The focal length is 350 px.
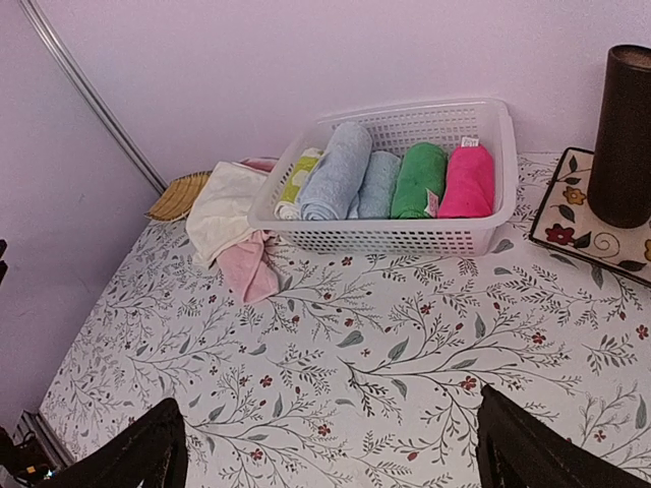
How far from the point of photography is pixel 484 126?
46.8 cm

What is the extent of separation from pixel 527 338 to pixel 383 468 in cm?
20.2

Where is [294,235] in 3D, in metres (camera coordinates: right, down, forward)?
(-0.045, -0.009, 0.470)

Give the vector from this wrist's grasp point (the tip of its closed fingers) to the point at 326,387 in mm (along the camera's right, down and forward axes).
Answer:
(-3, 116, 285)

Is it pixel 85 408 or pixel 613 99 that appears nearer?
pixel 613 99

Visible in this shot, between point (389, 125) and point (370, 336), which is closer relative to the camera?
point (370, 336)

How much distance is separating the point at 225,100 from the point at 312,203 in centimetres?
36.4

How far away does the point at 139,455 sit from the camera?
2.61 inches

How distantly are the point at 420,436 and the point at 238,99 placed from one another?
2.056 ft

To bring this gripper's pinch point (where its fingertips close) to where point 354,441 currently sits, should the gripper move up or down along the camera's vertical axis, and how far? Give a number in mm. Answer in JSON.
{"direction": "down", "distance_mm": 157}

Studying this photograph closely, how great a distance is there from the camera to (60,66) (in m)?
0.619

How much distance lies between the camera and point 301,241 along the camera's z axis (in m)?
0.485

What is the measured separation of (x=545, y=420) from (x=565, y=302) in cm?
13.6

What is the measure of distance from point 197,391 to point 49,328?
21.20 inches

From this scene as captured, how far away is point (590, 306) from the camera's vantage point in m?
0.306

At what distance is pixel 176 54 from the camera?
1.864 ft

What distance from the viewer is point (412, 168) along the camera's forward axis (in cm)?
46.0

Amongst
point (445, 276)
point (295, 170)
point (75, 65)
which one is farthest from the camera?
point (75, 65)

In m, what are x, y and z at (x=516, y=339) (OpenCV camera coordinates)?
(0.203, 0.104, 0.325)

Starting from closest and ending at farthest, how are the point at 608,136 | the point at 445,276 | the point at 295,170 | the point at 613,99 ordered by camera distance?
the point at 613,99 → the point at 608,136 → the point at 445,276 → the point at 295,170

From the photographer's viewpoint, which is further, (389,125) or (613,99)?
(389,125)

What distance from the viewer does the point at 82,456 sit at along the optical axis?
41.4cm

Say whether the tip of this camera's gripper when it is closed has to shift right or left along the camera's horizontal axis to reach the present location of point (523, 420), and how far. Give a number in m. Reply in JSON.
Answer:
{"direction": "right", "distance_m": 0.048}

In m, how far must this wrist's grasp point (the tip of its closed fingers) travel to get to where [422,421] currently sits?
0.270

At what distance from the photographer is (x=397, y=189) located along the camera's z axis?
456 millimetres

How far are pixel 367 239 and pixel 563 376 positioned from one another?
0.916ft

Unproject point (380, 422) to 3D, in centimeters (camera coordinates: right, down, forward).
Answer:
(5.6, 18.8, 32.7)
